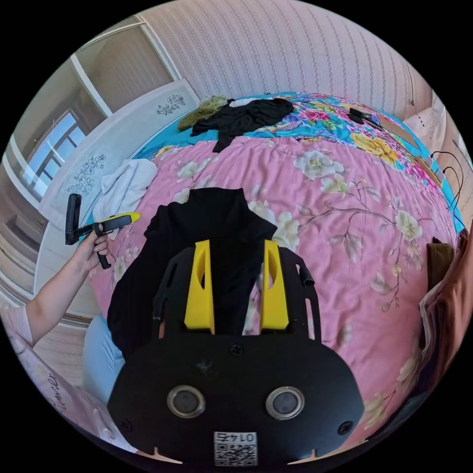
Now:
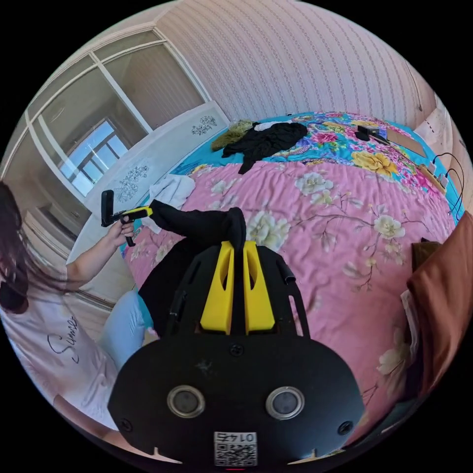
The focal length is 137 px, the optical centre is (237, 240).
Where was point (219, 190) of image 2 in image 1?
[188, 174]
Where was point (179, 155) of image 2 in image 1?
[141, 139]
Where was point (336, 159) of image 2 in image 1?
[336, 138]
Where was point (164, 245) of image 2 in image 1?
[122, 257]
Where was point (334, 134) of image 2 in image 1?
[325, 113]
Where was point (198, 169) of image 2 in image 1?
[162, 152]
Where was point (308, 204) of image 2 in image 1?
[318, 192]
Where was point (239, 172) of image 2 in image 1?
[214, 150]
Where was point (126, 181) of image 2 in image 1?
[81, 175]
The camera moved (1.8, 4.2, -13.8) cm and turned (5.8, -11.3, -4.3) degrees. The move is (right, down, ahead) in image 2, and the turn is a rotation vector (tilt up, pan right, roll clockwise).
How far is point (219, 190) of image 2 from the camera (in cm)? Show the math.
Same point in image 1: (188, 174)
Lens distortion: too large to triangulate
Depth ~ 59.1 cm
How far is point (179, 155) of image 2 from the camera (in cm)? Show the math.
Same point in image 1: (141, 139)
Lens distortion: too large to triangulate
Depth ~ 116.9 cm
